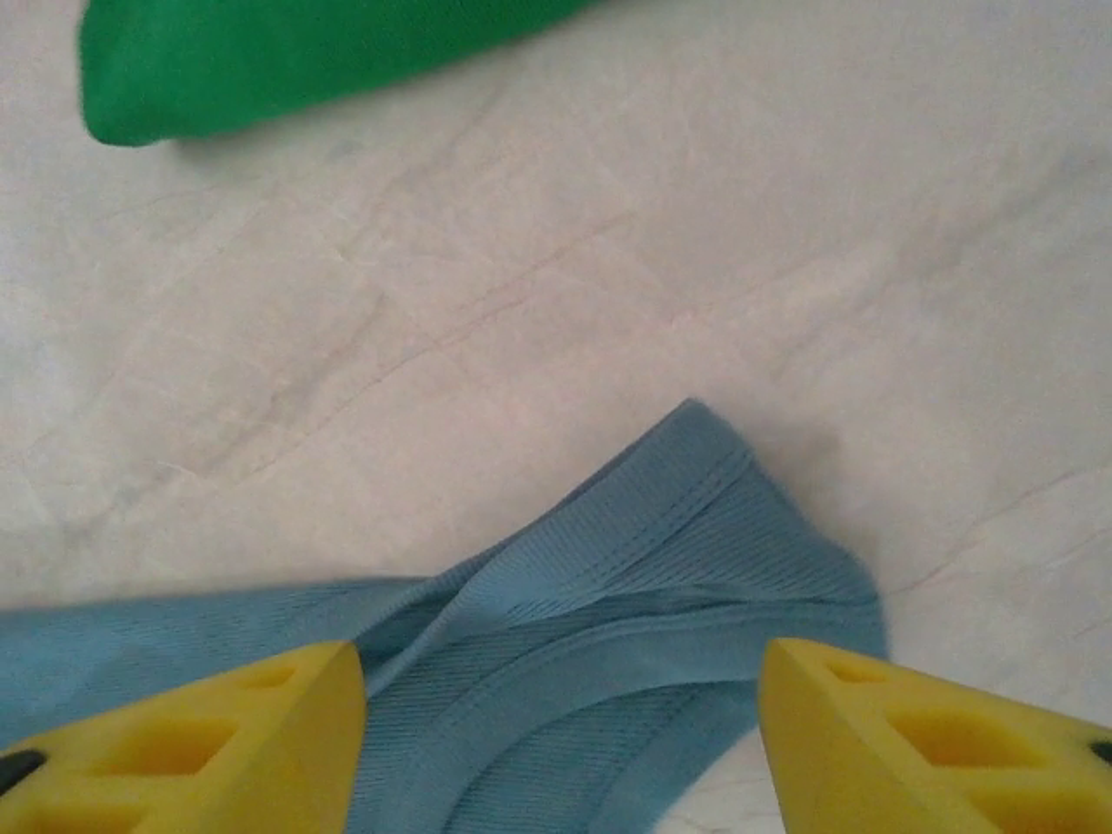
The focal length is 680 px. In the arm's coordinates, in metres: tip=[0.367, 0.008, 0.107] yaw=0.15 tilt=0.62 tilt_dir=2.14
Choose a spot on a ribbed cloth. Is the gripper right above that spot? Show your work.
Ribbed cloth: pixel (558, 681)
Going straight down, the gripper lands at: (648, 593)
Error right in the picture ≈ -0.027 m
Error up in the picture ≈ -0.026 m
Picture right, in the arm's axes = (cos(yaw), sin(yaw)) = (cos(0.15), sin(0.15)) = (0.989, 0.149)
Picture up, in the arm's axes = (-sin(yaw), cos(yaw)) = (-0.149, 0.989)
Move = error right * picture right + error up * picture up = -0.027 * (0.989, 0.149) + (-0.026) * (-0.149, 0.989) = (-0.023, -0.030) m
Target = tip + move = (0.367, 0.008) + (-0.023, -0.030) = (0.344, -0.022) m
Length of the move = sqrt((-0.023)^2 + (-0.030)^2) = 0.038 m
Lined up (within 0.02 m)? 0.038 >= 0.02, so no
